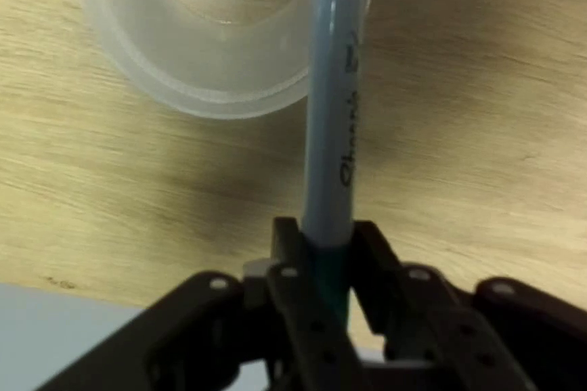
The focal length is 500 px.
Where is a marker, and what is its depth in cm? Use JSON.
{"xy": [337, 12], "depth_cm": 13.8}
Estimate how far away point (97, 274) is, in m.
0.416
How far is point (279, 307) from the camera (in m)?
0.108
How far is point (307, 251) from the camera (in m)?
0.150
